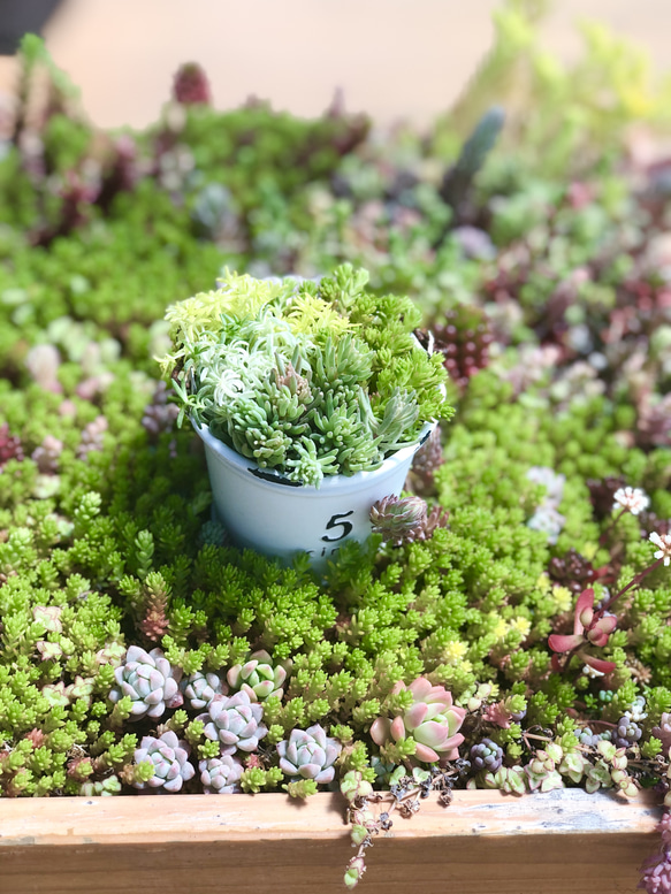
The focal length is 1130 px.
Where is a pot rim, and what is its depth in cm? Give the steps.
Position in the image: (327, 480)
Endpoints: (205, 445), (412, 455)
Size in the image = sqrt((412 - 205)**2 + (455 - 445)**2) = 207 px
Physical size ~ 7.4 cm
Depth = focal length * physical size / size in the image = 1130 * 7.4 / 207 = 40.4 cm
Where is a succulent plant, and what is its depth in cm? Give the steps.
Position in the image: (425, 723)
Endpoints: (379, 717), (458, 728)
Size in the image = sqrt((458 - 379)**2 + (728 - 717)**2) = 80 px
Physical size ~ 2.9 cm
Depth = focal length * physical size / size in the image = 1130 * 2.9 / 80 = 41.0 cm
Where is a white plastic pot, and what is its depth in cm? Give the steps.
Position in the image: (295, 503)
Endpoints: (214, 503), (398, 494)
Size in the image = sqrt((398 - 214)**2 + (503 - 494)**2) = 184 px
Physical size ~ 6.9 cm
Depth = focal length * physical size / size in the image = 1130 * 6.9 / 184 = 42.4 cm
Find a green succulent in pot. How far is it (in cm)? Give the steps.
Position in the image: (304, 373)
Endpoints: (175, 348), (447, 403)
Size in the image = sqrt((447 - 175)**2 + (403 - 348)**2) = 278 px
Physical size ~ 10.1 cm
Depth = focal length * physical size / size in the image = 1130 * 10.1 / 278 = 41.1 cm
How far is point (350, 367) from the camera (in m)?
0.407
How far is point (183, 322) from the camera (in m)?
0.418
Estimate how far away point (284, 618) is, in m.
0.423
